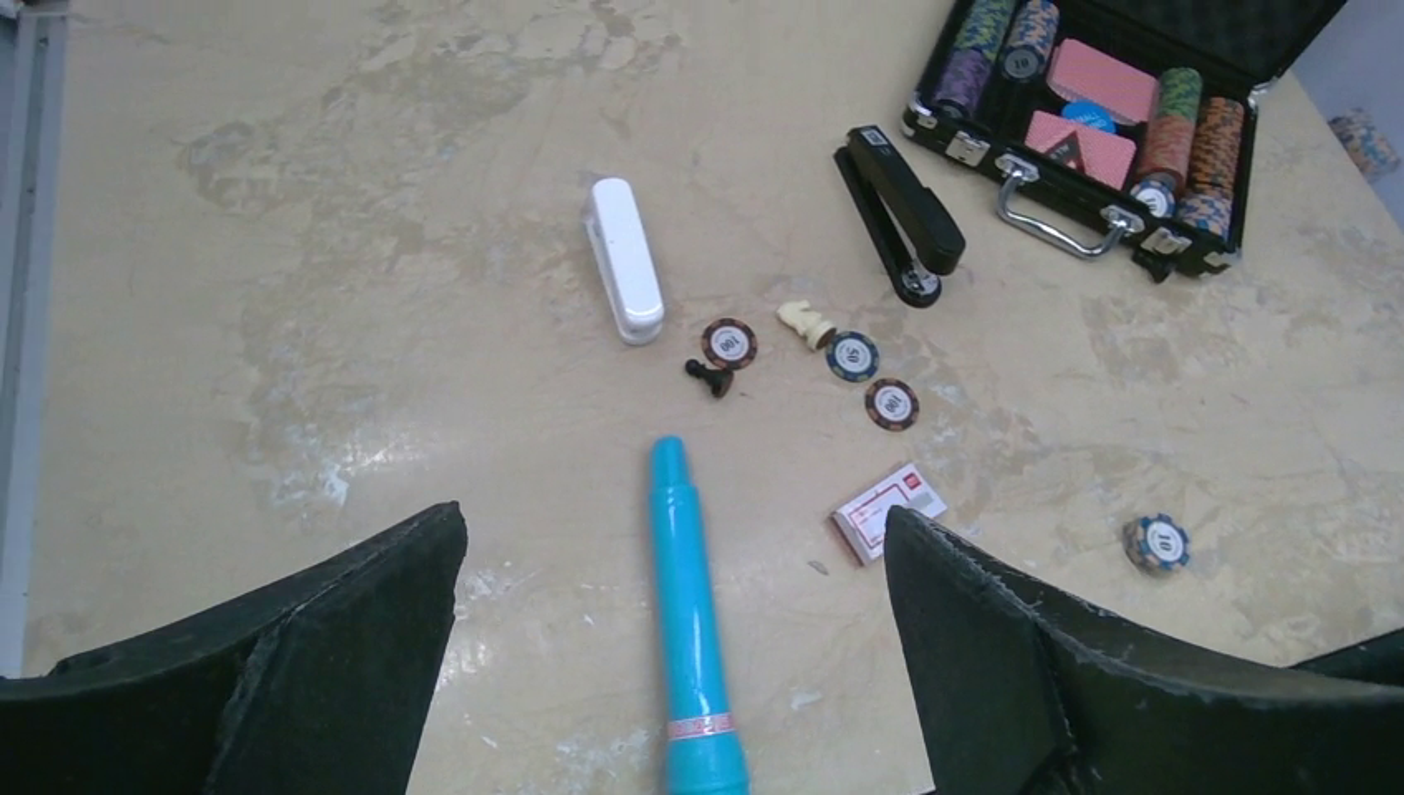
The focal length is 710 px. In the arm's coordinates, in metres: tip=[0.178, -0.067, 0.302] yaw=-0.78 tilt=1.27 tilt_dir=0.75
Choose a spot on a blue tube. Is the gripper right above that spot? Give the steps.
Blue tube: pixel (704, 744)
Where the gripper would land: (619, 650)
Gap right in the picture ≈ 0.044 m
Gap up in the picture ≈ -0.049 m
Picture right, in the arm's axes = (cos(yaw), sin(yaw)) = (cos(-0.78), sin(-0.78)) = (0.711, -0.703)
Picture up, in the arm's axes = (-sin(yaw), cos(yaw)) = (0.703, 0.711)
Move = gap right * picture right + gap up * picture up = 0.044 * (0.711, -0.703) + (-0.049) * (0.703, 0.711) = (-0.003, -0.066) m
New position = tip + move = (0.178, -0.067) + (-0.003, -0.066) = (0.175, -0.133) m
Length of the move = sqrt((-0.003)^2 + (-0.066)^2) = 0.066 m
Lined up (within 0.02 m)? 0.066 >= 0.02, so no
